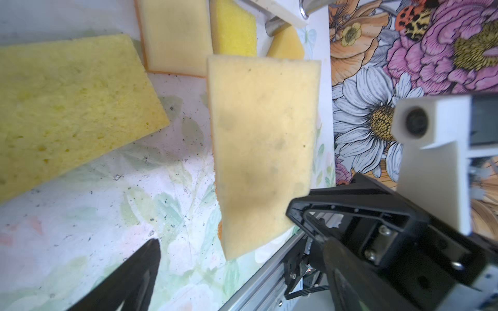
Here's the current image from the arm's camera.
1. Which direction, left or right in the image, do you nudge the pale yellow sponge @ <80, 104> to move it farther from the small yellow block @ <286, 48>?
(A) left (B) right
A
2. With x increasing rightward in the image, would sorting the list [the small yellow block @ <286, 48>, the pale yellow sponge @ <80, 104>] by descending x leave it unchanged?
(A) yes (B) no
A
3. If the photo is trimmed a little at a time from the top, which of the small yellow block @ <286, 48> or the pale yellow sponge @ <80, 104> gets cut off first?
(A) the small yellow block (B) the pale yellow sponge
A
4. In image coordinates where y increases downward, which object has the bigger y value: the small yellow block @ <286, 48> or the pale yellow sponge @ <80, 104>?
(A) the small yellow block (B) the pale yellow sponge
B
